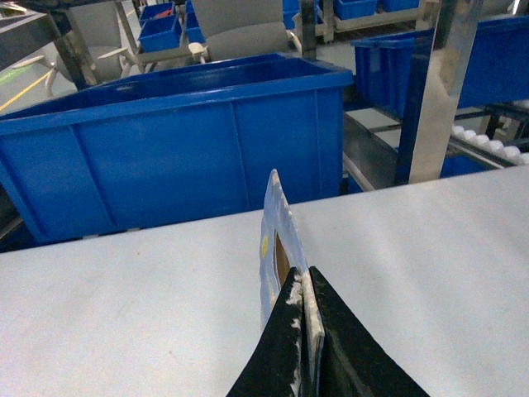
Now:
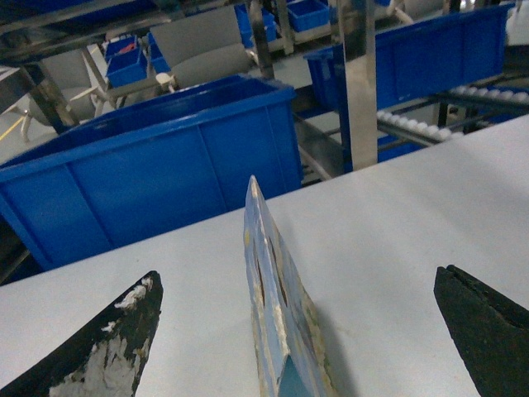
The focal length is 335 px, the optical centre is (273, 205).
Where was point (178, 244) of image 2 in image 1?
[189, 240]
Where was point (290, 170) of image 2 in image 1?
[330, 170]
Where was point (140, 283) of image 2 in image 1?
on the gripper
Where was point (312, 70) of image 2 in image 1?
[359, 60]
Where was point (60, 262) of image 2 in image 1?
[54, 235]
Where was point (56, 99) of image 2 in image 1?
[81, 55]
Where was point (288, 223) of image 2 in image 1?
[325, 236]
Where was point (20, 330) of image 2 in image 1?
out of view
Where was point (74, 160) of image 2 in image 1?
[82, 121]
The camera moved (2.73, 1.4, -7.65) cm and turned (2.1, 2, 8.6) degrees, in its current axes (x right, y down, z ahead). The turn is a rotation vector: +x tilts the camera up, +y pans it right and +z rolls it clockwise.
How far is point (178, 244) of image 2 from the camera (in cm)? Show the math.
Same point in image 1: (189, 240)
Lens distortion: small
Corrected for the turn = (189, 240) rotated by (-2.1, -2, -8.6) degrees = (183, 266)
Shift in y = 266 − 244 = 22 px
Pixels from centre = 266 − 205 = 61 px
Depth = (focal length × move down − pixels from centre × move ahead) / shift = (335 × 1.4 − 61 × (-7.65)) / 22 = (469 − (-466.65)) / 22 = 935.65 / 22 = 42.5 cm
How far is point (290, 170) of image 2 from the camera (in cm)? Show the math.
Same point in image 1: (330, 170)
Lens distortion: small
Corrected for the turn = (330, 170) rotated by (-2.1, -2, -8.6) degrees = (313, 175)
Shift in x = 313 − 290 = 23 px
Pixels from centre = 313 − 273 = 40 px
Depth = (focal length × move right − pixels from centre × move ahead) / shift = (335 × 2.73 − 40 × (-7.65)) / 23 = (914.55 − (-306)) / 23 = 1220.55 / 23 = 53.1 cm
